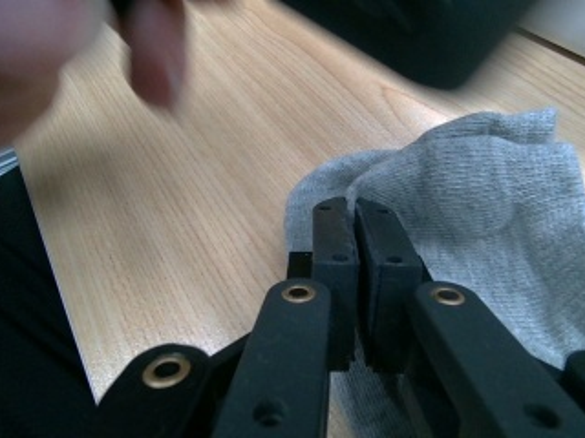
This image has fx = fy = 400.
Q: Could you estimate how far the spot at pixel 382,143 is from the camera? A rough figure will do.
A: approx. 146 millimetres
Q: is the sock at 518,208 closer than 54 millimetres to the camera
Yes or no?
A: no
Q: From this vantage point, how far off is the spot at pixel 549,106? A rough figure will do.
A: approx. 143 millimetres
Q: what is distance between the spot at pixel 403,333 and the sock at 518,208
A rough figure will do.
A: approx. 44 millimetres
